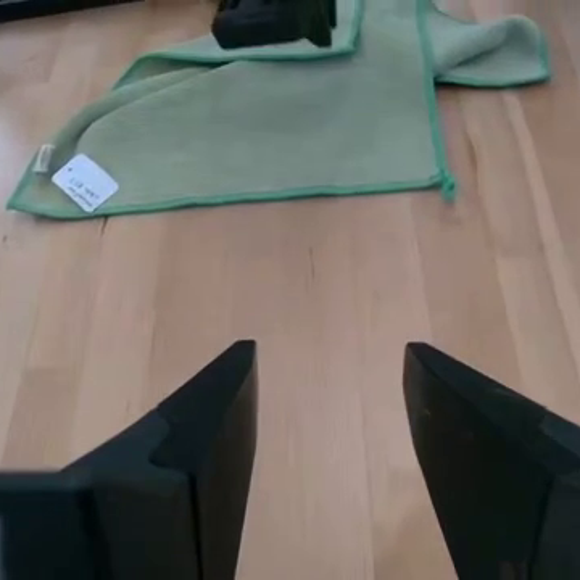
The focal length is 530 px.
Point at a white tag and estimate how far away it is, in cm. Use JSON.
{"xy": [82, 178], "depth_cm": 43.4}
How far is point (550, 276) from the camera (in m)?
0.34
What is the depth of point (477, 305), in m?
0.34
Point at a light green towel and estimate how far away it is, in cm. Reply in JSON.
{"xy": [294, 120], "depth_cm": 44.1}
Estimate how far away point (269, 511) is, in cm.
29.9
